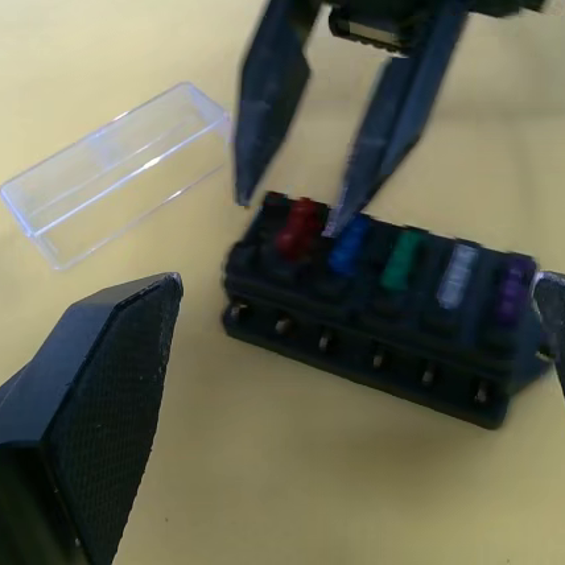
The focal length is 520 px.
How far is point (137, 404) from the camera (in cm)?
7.9
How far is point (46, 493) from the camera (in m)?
0.059
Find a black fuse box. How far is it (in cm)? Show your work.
Position in the image: (374, 324)
Opposite edges: (232, 247), (536, 352)
Span in the image = sqrt((536 - 232)^2 + (352 - 247)^2) = 322 px
True span ≈ 9.9 cm
Depth = focal length * true span / span in the image = 520 * 9.9 / 322 = 16.0 cm
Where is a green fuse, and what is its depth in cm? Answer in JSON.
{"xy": [396, 271], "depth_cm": 15.8}
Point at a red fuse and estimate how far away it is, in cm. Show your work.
Position in the image: (295, 240)
Opposite edges: (286, 257), (313, 203)
Span in the image = sqrt((313 - 286)^2 + (257 - 203)^2) = 60 px
True span ≈ 2.0 cm
Depth = focal length * true span / span in the image = 520 * 2.0 / 60 = 17.3 cm
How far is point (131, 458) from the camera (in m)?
0.076
